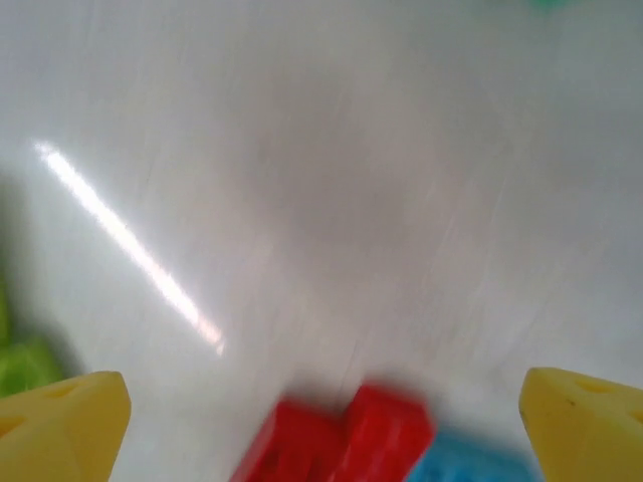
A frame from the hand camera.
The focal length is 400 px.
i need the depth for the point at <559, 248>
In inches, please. About 6.0 in.
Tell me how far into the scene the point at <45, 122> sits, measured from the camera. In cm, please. Depth: 13.5 cm.
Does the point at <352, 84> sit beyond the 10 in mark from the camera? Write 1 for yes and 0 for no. 0
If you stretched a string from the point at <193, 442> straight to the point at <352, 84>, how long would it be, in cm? I get 17.2 cm.
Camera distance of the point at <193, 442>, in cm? Roughly 18.6 cm from the viewpoint.
